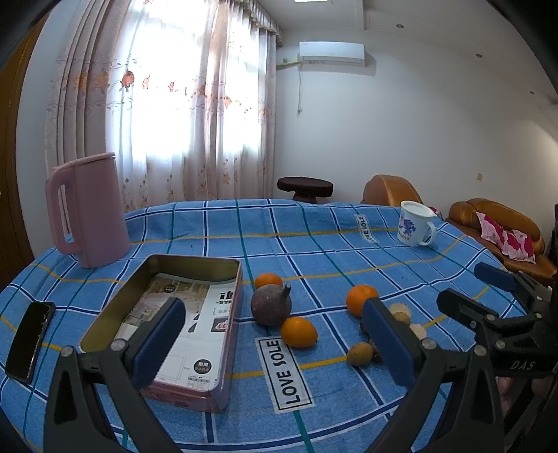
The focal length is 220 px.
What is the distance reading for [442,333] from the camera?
0.205m

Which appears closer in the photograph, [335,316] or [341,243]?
[335,316]

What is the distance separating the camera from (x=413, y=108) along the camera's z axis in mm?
1790

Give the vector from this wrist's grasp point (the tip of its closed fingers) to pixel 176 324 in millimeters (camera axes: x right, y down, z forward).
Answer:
(-49, 9, -37)

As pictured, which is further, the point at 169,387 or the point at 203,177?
the point at 203,177

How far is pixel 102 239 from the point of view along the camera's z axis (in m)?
0.316

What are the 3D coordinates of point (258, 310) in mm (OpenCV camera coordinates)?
(-16, 81, 231)

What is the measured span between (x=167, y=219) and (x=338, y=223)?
0.414 metres

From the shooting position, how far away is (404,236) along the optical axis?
18.87 inches

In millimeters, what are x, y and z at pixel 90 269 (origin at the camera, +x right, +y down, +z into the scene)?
(-361, 62, 304)

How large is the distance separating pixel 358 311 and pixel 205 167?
143.2cm

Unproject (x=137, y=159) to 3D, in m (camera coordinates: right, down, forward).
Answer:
(-0.730, -0.426, 0.922)

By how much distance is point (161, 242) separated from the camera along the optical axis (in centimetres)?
42.5

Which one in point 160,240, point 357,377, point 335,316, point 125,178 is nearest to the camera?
point 357,377

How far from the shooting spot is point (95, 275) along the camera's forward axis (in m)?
0.290

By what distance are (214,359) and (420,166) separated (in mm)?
2798

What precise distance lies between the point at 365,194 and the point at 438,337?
206.9 cm

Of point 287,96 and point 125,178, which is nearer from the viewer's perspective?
point 125,178

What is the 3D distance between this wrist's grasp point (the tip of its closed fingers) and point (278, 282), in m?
0.164

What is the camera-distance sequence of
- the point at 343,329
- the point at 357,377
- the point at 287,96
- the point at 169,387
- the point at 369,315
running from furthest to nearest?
the point at 287,96 > the point at 343,329 > the point at 357,377 > the point at 169,387 > the point at 369,315

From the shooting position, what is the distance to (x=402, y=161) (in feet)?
6.907

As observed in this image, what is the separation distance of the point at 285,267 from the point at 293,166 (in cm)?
243.3

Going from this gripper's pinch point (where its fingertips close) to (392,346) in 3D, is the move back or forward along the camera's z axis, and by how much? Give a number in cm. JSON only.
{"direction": "back", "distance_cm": 6.0}

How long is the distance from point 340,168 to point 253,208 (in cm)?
224.6

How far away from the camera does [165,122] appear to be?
1030 mm

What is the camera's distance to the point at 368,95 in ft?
6.354

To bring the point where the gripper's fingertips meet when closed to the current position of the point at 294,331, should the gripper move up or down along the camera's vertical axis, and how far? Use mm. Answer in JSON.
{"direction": "down", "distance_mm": 63}
